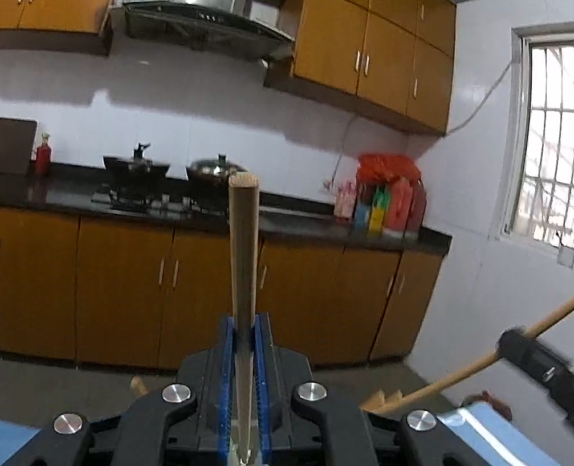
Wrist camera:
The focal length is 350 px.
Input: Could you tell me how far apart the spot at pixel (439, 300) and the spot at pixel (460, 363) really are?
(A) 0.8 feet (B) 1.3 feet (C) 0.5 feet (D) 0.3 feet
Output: (B) 1.3 feet
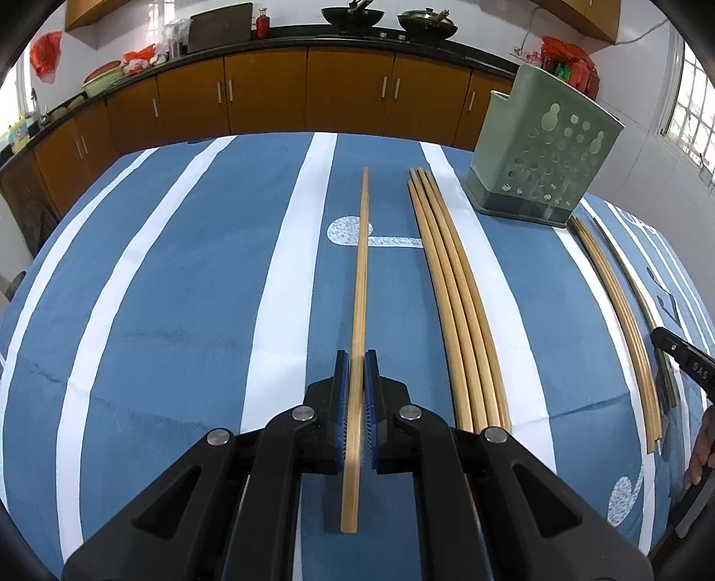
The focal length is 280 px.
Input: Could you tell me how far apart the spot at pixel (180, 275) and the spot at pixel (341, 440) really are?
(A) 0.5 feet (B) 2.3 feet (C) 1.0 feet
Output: (A) 0.5 feet
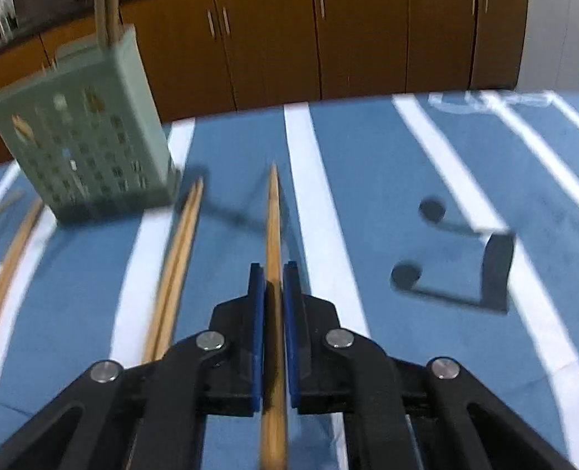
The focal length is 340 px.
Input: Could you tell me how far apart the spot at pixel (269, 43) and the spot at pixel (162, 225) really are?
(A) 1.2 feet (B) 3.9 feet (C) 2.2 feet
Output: (B) 3.9 feet
